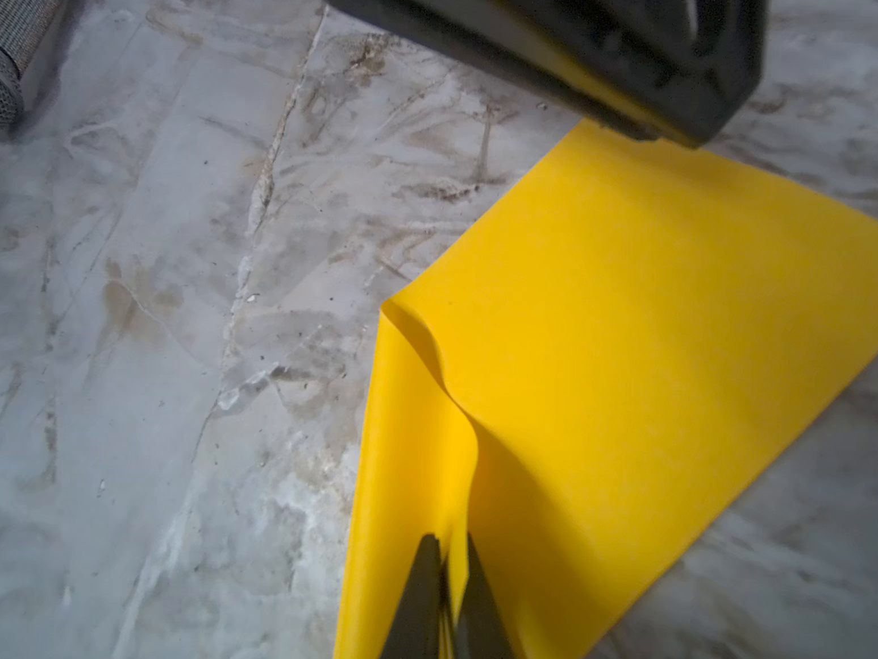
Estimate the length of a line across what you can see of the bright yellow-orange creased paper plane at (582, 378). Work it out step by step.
Real size: about 16.2 cm
Edge pixels: (337, 631), (778, 177)
Apparent size = sqrt((778 - 337)^2 + (631 - 177)^2) = 633 px
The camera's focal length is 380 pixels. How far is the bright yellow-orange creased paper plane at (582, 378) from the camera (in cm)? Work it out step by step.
Depth = focal length * real size / apparent size = 380 * 16.2 / 633 = 9.7 cm
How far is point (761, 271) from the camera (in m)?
0.097
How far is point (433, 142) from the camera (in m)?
0.146
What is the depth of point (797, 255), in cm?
9.6
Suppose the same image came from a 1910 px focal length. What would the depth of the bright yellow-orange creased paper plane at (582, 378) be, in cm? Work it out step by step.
Depth = focal length * real size / apparent size = 1910 * 16.2 / 633 = 48.9 cm
